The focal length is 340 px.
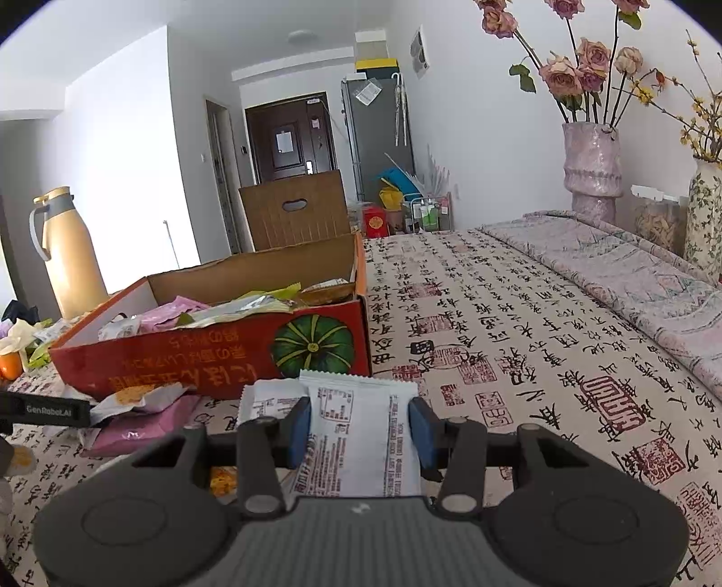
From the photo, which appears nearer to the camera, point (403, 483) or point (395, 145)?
point (403, 483)

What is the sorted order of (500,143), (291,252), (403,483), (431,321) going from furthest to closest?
(500,143)
(291,252)
(431,321)
(403,483)

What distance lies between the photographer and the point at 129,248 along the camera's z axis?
2482mm

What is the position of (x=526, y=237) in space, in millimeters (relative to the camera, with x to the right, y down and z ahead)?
(291, -157, 534)

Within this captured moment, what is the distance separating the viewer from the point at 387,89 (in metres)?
2.475

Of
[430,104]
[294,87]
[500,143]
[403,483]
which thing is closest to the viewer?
[403,483]

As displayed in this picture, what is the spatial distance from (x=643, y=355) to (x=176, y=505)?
0.320 m

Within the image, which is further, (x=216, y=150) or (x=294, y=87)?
(x=294, y=87)

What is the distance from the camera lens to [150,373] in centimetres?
23.3

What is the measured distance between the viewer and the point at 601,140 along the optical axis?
437 millimetres

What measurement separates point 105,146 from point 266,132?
2491mm

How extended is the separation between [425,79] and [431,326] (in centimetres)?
227.3

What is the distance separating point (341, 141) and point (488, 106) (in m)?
3.594

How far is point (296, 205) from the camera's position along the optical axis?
3.878 ft

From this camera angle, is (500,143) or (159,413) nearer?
(159,413)

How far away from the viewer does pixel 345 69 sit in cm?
365.4

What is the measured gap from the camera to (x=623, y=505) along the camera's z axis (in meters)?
0.043

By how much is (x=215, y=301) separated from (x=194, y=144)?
301.1 cm

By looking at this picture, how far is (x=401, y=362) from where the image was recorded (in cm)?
27.0

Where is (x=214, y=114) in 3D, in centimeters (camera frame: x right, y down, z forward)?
(-172.7, -246.5, 306.2)

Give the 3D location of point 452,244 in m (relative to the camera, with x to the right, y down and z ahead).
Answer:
(0.164, -0.149, 0.589)

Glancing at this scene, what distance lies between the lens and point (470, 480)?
63 mm

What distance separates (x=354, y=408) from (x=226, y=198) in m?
3.888
